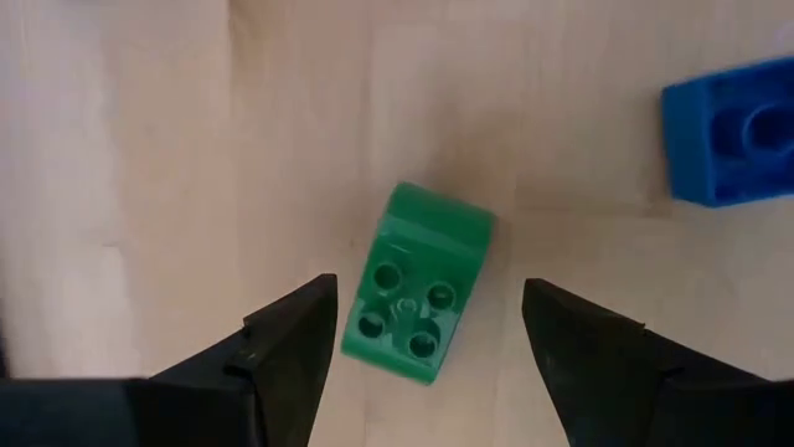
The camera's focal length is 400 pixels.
how should the end effector move to reach the blue block near (728, 109), relative to itself
[meters]
=> right 0.067 m, up 0.049 m and forward 0.001 m
how should the end effector move to reach the green block near (428, 248), relative to itself
[meters]
=> left 0.002 m, up 0.011 m and forward 0.007 m
